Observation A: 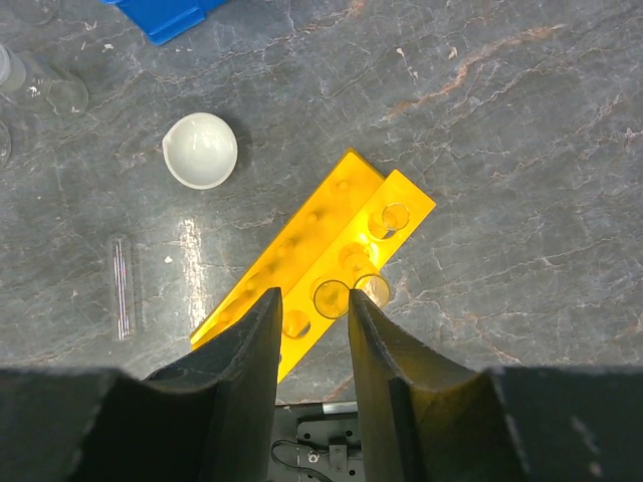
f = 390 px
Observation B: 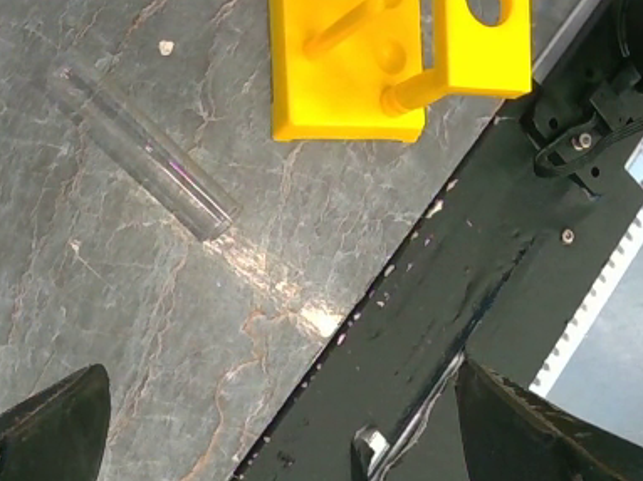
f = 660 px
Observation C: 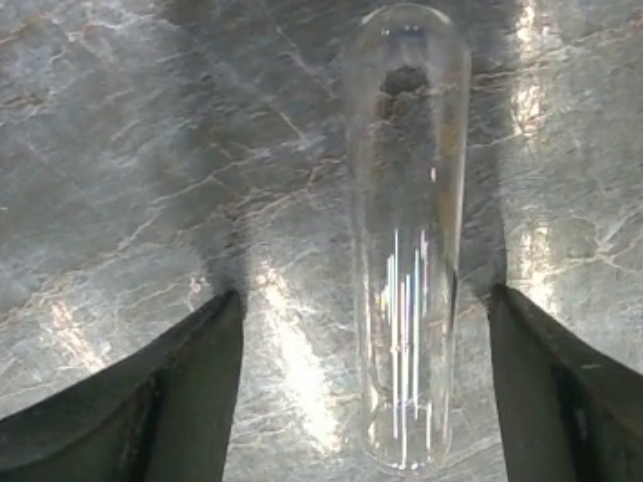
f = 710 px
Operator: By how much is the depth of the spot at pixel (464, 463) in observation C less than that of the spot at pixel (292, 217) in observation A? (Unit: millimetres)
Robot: 168 mm.
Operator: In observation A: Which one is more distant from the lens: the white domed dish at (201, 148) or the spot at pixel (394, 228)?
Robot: The white domed dish at (201, 148).
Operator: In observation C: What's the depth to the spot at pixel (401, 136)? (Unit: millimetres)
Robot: 126 mm.
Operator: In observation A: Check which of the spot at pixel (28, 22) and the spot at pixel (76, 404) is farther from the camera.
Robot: The spot at pixel (28, 22).
